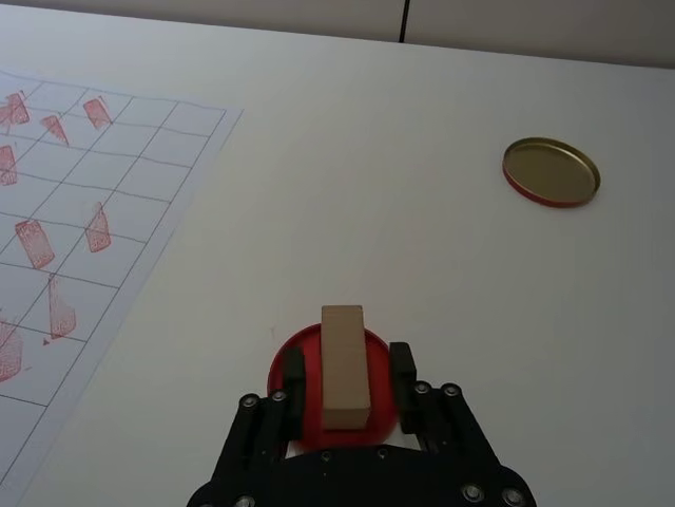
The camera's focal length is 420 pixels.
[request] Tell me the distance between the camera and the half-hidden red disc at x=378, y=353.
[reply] 20.7 centimetres
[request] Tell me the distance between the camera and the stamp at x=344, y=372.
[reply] 15.9 centimetres
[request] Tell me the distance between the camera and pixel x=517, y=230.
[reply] 26.6 centimetres
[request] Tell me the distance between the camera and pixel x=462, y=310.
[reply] 23.4 centimetres
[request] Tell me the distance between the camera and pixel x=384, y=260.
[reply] 25.0 centimetres
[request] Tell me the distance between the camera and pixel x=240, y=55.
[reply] 35.6 centimetres
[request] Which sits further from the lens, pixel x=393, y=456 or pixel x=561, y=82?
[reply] Pixel x=561, y=82
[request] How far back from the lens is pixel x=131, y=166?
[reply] 28.1 centimetres
